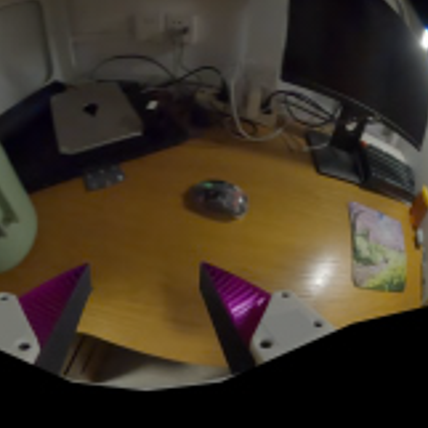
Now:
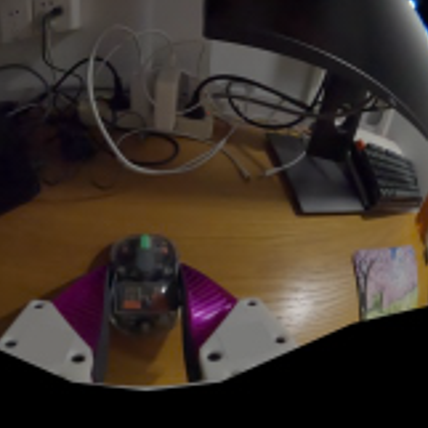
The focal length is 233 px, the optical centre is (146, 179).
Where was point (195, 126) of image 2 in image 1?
[266, 118]
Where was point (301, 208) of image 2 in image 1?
[319, 170]
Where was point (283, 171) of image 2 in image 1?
[312, 150]
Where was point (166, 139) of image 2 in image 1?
[249, 123]
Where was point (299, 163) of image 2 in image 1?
[323, 148]
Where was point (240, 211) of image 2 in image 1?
[288, 164]
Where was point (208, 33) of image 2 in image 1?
[282, 79]
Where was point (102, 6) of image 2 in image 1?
[213, 31]
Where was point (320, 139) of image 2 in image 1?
[337, 136]
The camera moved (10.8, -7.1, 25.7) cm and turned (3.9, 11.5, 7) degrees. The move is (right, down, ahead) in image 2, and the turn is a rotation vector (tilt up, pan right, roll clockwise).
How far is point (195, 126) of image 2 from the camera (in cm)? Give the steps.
In image 1: (266, 118)
Lens distortion: too large to triangulate
Estimated depth: about 36.4 cm
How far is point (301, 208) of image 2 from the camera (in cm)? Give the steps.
In image 1: (319, 170)
Lens distortion: too large to triangulate
Estimated depth: about 25.1 cm
